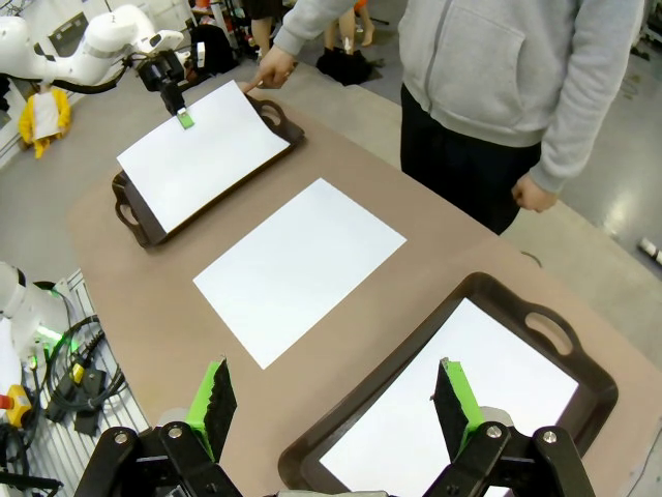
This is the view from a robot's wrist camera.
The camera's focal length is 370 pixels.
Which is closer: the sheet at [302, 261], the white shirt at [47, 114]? the sheet
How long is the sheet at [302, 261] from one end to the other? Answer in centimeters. about 29.3 cm
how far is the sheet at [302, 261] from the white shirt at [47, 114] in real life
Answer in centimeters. about 380.7 cm
